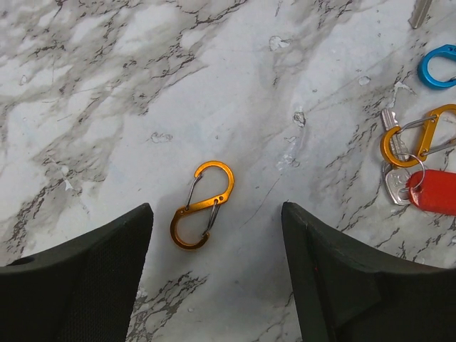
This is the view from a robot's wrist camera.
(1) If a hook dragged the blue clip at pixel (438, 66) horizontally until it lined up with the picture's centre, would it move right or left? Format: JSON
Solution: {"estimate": "left"}
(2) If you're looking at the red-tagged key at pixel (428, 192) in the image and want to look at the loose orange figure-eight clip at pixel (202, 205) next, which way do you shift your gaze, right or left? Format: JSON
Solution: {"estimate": "left"}
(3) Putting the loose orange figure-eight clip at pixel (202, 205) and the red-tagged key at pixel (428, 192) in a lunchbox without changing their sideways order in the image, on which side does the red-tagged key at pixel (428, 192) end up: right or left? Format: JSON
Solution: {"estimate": "right"}
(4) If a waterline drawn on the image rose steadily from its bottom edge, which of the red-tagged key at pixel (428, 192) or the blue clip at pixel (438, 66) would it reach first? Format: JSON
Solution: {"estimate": "the red-tagged key"}
